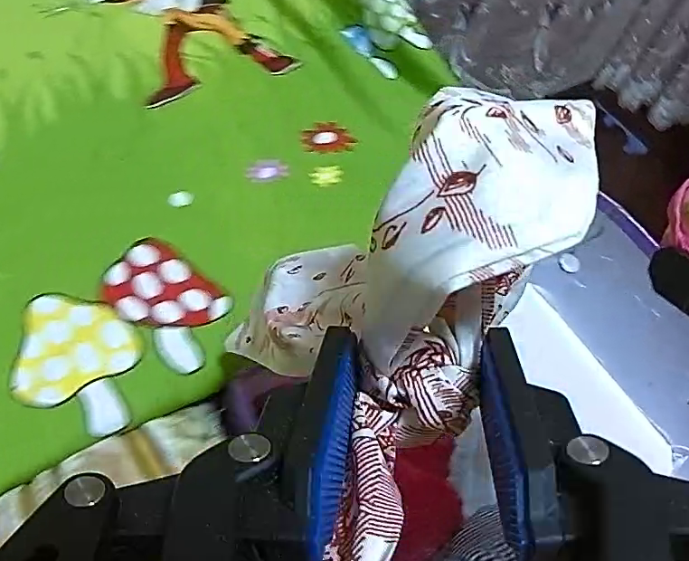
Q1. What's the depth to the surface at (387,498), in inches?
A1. It's 4 inches away.

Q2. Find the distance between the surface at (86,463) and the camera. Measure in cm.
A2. Depth: 20 centimeters.

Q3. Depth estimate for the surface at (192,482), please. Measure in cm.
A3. It's roughly 8 centimeters from the lens.

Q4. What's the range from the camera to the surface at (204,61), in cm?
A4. Roughly 36 centimeters from the viewpoint.

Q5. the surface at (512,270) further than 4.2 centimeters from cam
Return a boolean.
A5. true

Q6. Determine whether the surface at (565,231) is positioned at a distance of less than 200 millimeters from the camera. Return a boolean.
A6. true

